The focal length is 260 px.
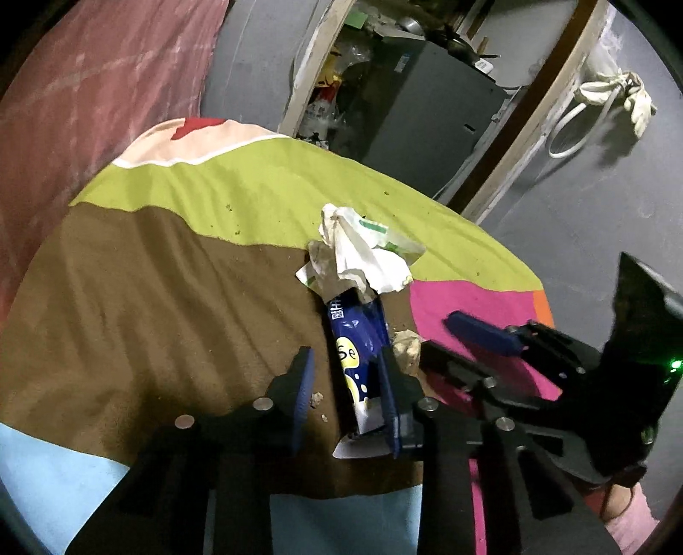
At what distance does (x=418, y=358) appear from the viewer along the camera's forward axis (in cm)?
14.1

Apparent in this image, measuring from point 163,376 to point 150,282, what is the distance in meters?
0.051

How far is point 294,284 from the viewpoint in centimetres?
15.1

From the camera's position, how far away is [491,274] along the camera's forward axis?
0.242m

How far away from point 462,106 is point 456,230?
38.92 inches

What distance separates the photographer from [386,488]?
3.66 inches

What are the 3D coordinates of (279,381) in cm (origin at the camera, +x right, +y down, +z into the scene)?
(-2.4, 3.5, 9.2)

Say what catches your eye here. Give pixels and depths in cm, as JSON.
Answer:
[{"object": "blue snack wrapper", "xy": [357, 337], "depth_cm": 12.2}, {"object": "grey cabinet", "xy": [427, 106], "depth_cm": 83.1}]

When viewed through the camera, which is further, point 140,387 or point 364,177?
point 364,177

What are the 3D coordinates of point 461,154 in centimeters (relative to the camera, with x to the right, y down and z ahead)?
(55.8, -62.9, 103.2)

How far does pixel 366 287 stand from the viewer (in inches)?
4.64

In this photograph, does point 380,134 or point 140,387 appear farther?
point 380,134

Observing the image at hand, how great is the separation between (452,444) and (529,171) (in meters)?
1.006

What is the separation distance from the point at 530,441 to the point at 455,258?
20.2 cm

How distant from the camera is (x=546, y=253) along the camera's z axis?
2.227 feet

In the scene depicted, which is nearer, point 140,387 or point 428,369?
point 140,387

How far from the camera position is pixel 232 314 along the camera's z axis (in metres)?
0.120

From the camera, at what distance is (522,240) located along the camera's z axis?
779 millimetres
